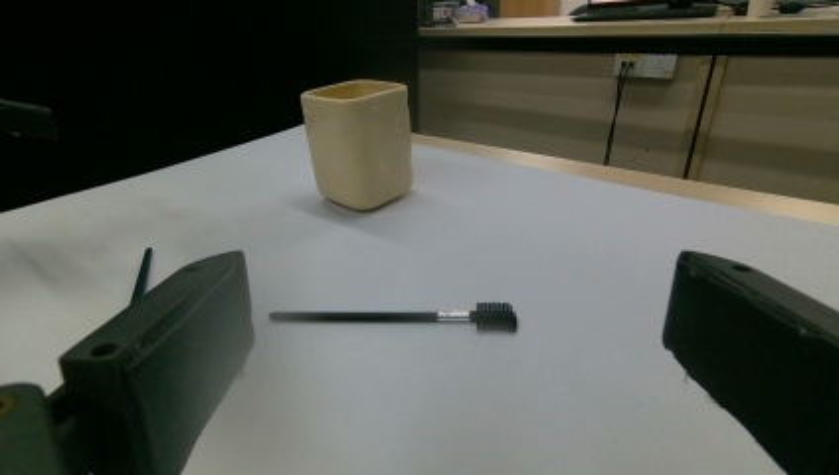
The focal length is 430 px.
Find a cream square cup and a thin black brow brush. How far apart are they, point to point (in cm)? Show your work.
Cream square cup: at (359, 143), depth ≈ 38.7 cm
Thin black brow brush: at (396, 317), depth ≈ 28.1 cm
Gap across the image ≈ 14.2 cm
Depth gap = 38.7 − 28.1 = 10.6 cm
Total distance = √(gap across the image² + depth gap²) = √(14.2² + 10.6²) = 17.7 cm
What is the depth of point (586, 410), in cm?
21.1
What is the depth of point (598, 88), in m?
1.41
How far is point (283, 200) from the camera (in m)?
0.47
